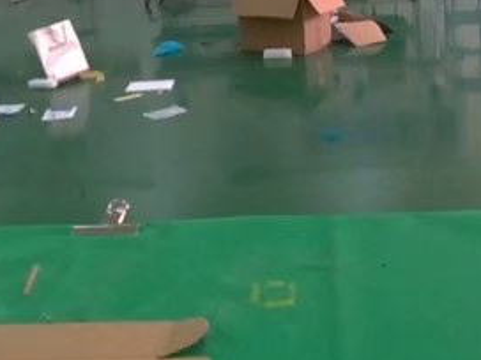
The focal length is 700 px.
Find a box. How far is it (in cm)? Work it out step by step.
Pixel: (274, 20)
Endpoints: (240, 24), (332, 20)
Span in the image = √((332 - 240)² + (24 - 20)²) = 92 px
True span ≈ 58.4 cm
Depth = focal length · true span / span in the image = 700 · 58.4 / 92 = 444.3 cm
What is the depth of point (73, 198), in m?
2.72
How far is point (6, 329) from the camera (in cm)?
58.9
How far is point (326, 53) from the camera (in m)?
4.65
